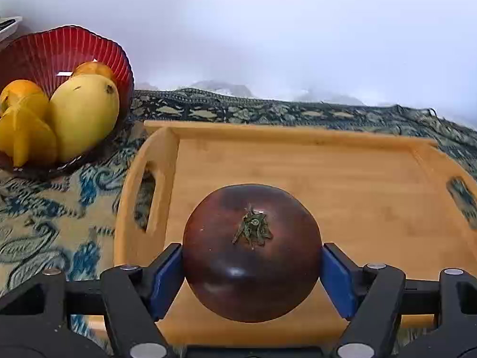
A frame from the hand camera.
From the middle of the image, which direction, right or left, should a sideways sweep go so that it meets the paisley cloth at (x=9, y=228) on its way to the border?

Left.

If you stood in front of the camera, facing it, which way, left or right, would you turn your head to look straight at the red fruit bowl at (x=43, y=58)?

Right.

